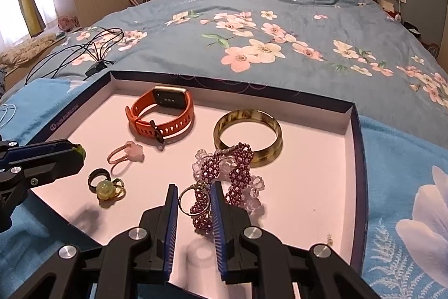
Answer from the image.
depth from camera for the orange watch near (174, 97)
238 mm
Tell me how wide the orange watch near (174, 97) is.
66 mm
